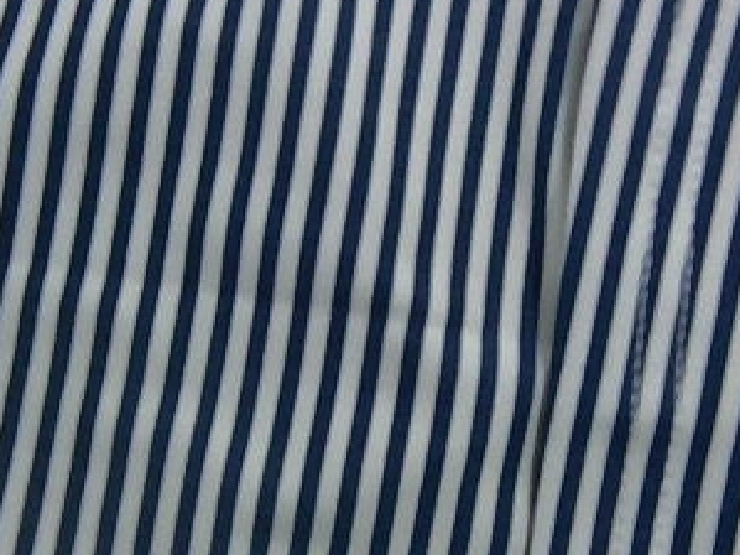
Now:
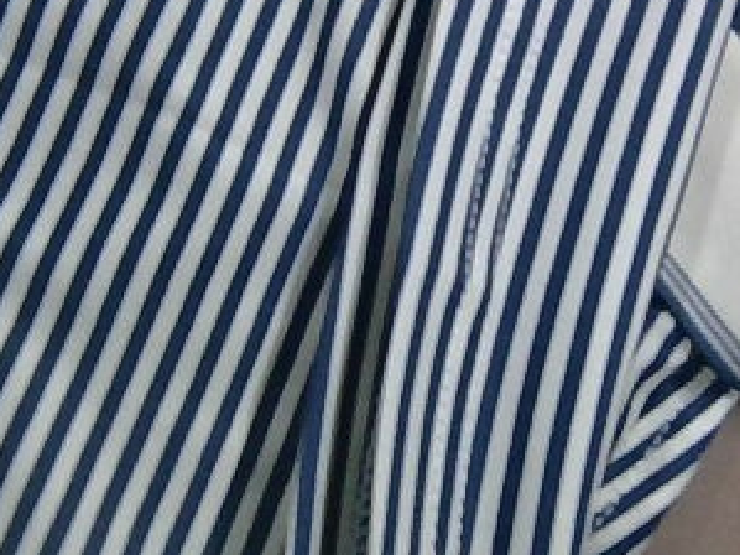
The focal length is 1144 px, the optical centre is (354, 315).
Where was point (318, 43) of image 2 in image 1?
[538, 205]
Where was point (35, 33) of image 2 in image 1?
[243, 271]
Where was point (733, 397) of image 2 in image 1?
out of view
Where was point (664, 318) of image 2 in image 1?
out of view
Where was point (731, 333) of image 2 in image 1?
out of view
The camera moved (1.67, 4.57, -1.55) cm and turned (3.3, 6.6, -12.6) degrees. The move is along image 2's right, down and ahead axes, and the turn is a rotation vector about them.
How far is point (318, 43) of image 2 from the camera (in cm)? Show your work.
Match in image 1: (538, 205)
Lens distortion: small
Corrected for the turn = (538, 205) rotated by (-3.3, -6.6, 12.6) degrees = (417, 299)
Shift in y = 299 - 43 = 256 px
Pixels from centre = 299 - 315 = -16 px
Depth = (focal length * move down - pixels from centre * move ahead) / shift = (1144 * 4.57 - (-16) * (-1.55)) / 256 = (5228.08 - 24.8) / 256 = 5203.28 / 256 = 20.3 cm
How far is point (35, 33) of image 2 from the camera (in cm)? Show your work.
Match in image 1: (243, 271)
Lens distortion: small
Corrected for the turn = (243, 271) rotated by (-3.3, -6.6, 12.6) degrees = (114, 298)
Shift in y = 298 - 33 = 265 px
Pixels from centre = 298 - 315 = -17 px
Depth = (focal length * move down - pixels from centre * move ahead) / shift = (1144 * 4.57 - (-17) * (-1.55)) / 265 = (5228.08 - 26.35) / 265 = 5201.73 / 265 = 19.6 cm
